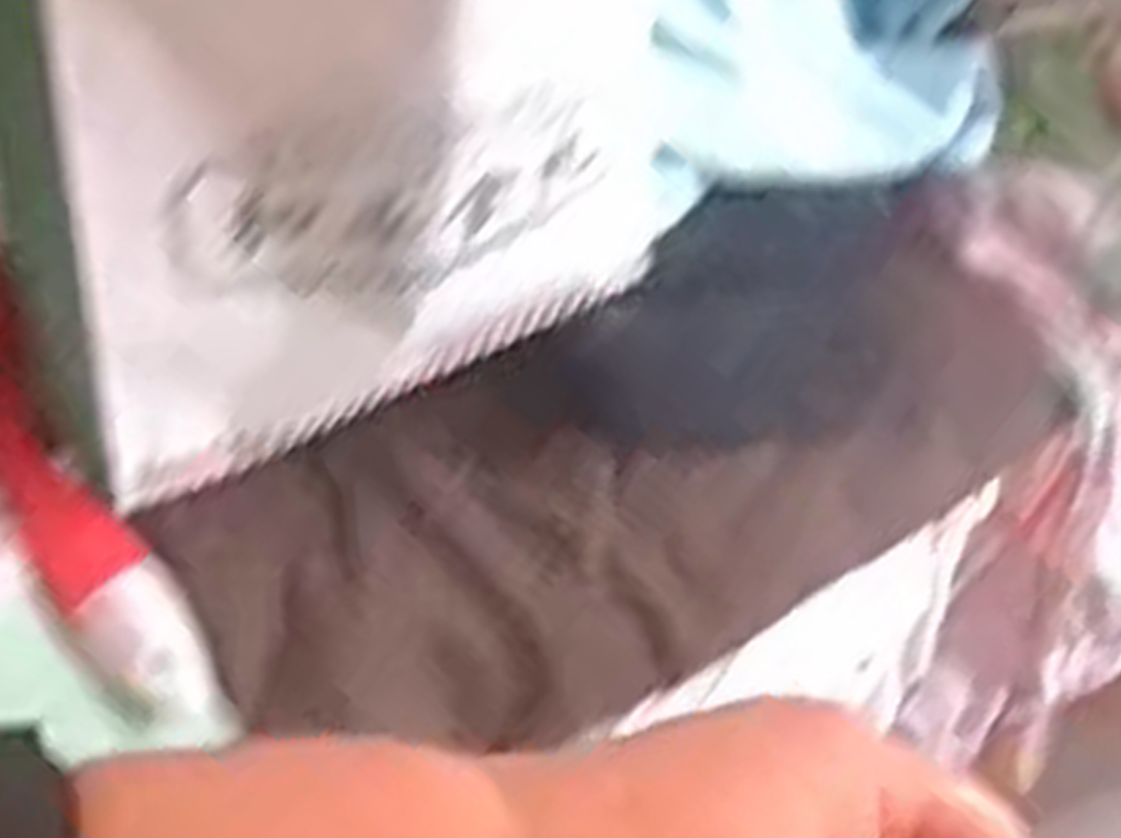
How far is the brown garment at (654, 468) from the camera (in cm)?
81.1
